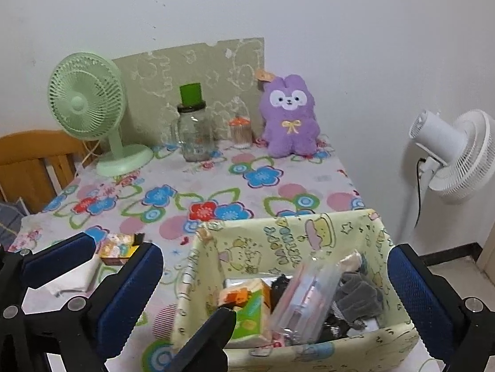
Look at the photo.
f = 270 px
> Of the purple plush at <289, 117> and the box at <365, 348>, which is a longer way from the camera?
The purple plush is the farther one.
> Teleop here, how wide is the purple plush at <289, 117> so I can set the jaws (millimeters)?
Probably around 126 millimeters.
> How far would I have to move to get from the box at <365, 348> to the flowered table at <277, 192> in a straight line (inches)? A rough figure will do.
Best guess: 15 inches.
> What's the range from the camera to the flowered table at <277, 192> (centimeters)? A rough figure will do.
I'd say 51 centimeters.
